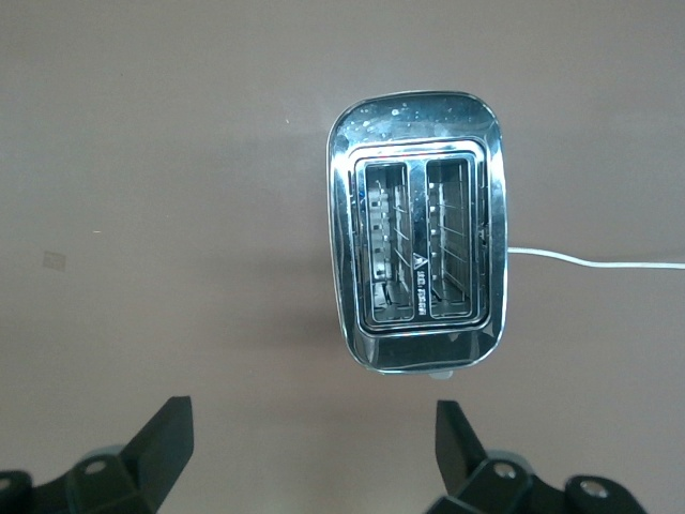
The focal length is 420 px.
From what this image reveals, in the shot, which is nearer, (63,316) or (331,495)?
(63,316)

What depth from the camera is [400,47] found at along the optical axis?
0.509 m

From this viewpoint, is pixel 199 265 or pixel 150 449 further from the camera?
pixel 199 265

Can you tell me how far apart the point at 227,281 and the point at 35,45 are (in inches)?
14.86

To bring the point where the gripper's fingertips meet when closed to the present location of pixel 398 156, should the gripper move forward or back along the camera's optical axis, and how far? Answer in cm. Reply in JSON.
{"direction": "forward", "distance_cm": 18.4}

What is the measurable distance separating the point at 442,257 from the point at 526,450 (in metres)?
0.331

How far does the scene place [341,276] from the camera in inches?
14.66

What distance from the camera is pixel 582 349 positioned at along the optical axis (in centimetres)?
56.3

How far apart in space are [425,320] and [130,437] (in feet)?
1.590

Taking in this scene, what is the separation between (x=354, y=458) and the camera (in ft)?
1.946

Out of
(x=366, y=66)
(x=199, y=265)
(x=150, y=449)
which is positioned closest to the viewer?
(x=150, y=449)

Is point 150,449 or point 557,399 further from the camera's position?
point 557,399

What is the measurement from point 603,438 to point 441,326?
15.78 inches

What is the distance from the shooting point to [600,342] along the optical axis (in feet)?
1.840

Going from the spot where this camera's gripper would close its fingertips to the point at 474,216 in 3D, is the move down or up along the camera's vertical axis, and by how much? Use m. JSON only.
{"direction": "up", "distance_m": 0.097}

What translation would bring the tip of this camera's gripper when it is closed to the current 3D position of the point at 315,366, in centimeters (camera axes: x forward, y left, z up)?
(40.8, 3.1, -8.9)

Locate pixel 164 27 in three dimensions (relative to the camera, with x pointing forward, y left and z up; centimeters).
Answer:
(50.9, 22.5, 28.7)

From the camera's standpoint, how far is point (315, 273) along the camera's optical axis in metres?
0.552

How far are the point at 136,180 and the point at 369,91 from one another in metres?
0.322

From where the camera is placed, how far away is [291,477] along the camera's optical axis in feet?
1.964

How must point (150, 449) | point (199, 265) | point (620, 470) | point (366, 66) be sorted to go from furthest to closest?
point (620, 470) > point (199, 265) > point (366, 66) > point (150, 449)

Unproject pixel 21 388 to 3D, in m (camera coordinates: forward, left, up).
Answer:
(0.582, 0.459, -0.184)

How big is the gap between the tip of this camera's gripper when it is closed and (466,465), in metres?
0.067

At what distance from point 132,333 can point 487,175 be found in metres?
0.500

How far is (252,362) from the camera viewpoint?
572mm

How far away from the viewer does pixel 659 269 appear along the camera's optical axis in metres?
0.544

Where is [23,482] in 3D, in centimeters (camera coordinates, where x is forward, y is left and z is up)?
(14.1, 11.0, -7.7)
